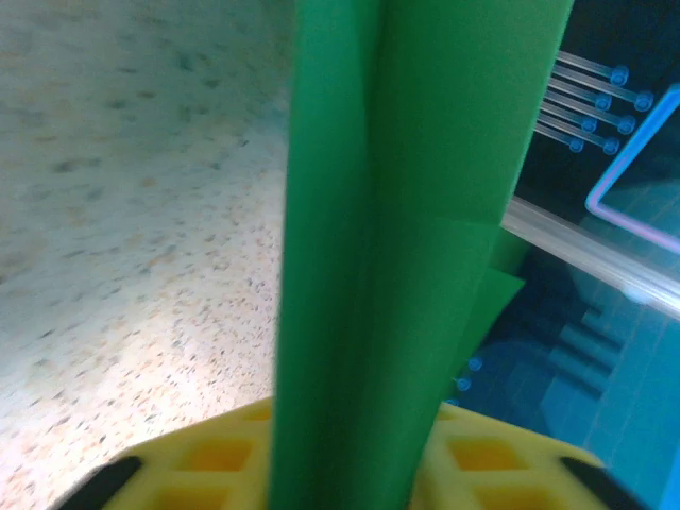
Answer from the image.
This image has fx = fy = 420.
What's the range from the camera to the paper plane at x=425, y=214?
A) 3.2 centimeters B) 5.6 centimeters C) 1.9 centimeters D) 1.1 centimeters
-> B)
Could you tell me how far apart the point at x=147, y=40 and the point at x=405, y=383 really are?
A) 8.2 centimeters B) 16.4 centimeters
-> A)
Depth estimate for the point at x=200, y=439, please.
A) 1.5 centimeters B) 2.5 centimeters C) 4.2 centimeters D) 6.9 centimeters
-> D)
